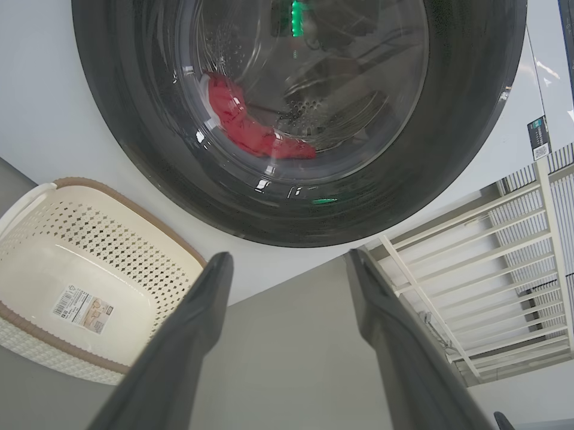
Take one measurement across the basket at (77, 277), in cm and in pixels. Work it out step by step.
Real span: about 24.9 cm
Edges: (25, 356), (129, 200)
Span in pixels = sqrt((129 - 25)^2 + (356 - 200)^2) = 187 px
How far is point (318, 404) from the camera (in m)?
0.886
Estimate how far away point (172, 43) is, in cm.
35.6
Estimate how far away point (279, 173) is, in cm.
47.1
